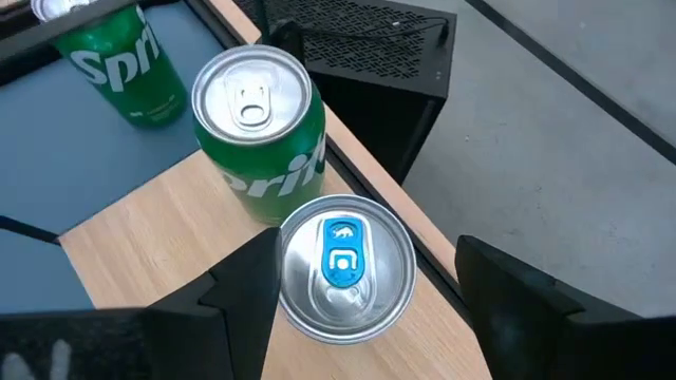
What lateral offset separates the silver can at (349, 253) from the gripper's fingertips? [millimetres] Number only. Count left as positive.
8

What's the left-right, up-down, front-back correction to get the jaws on the green can at (257, 100)? [millimetres] Number only. Count left and down and forward as positive.
(49, -40, 61)

tcp to the silver can at (349, 253) along the approach axis, how far
[millimetres] Number only.
15

